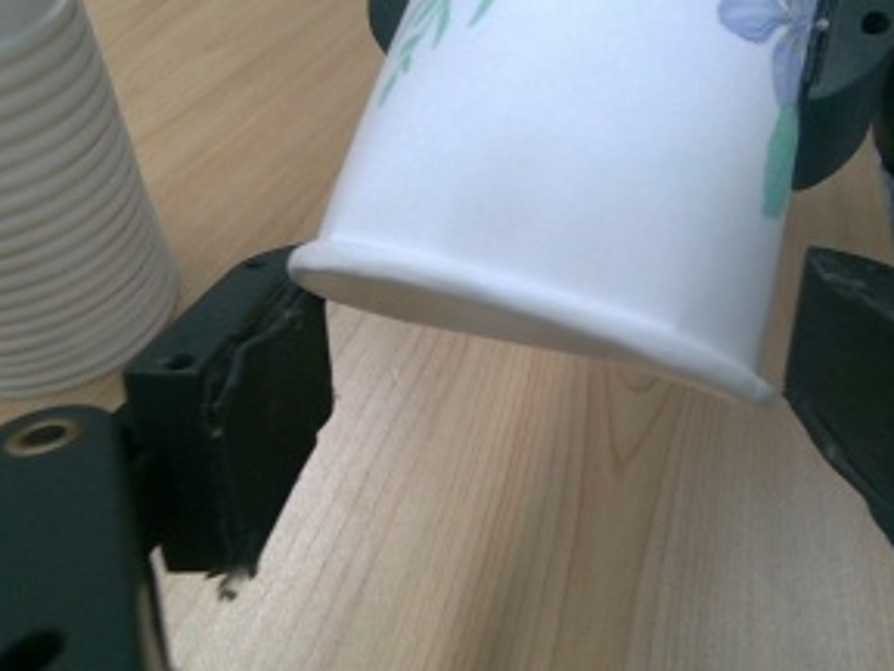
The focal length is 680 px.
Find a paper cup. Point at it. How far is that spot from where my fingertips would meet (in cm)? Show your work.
Where the fingertips would meet: pixel (578, 310), depth ≈ 11.2 cm
Paper cup: pixel (560, 197), depth ≈ 8.0 cm
Ahead = object depth - fingertip depth = 8.0 - 11.2 = -3.2 cm
Right of the fingertips ≈ -0.5 cm
Down from the fingertips ≈ -1.4 cm
Distance = √(ahead² + right² + down²) = √((-3.2)² + (-0.5)² + (-1.4)²) = 3.5 cm
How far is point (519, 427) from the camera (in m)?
0.204
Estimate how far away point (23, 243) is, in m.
0.159
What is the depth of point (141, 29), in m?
0.332
